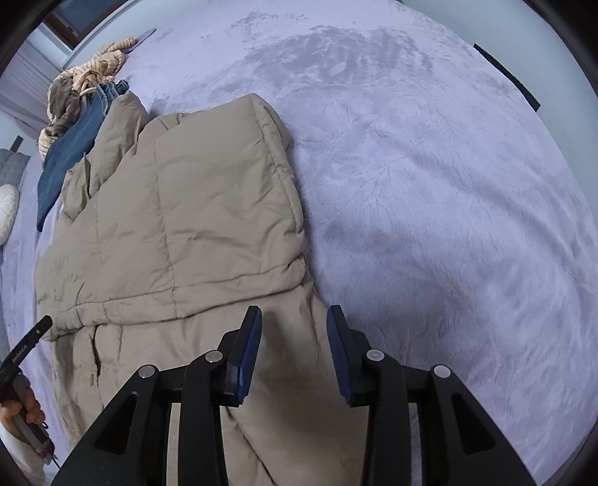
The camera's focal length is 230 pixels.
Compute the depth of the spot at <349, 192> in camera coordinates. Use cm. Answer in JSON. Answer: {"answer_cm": 16.9}
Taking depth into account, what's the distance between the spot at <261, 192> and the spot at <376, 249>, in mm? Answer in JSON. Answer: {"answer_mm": 90}
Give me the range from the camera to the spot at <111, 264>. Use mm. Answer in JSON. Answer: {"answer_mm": 164}
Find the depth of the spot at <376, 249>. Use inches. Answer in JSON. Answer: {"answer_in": 6.1}
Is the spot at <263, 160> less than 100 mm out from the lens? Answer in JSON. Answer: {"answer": false}
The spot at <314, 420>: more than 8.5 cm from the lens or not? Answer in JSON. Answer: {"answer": true}
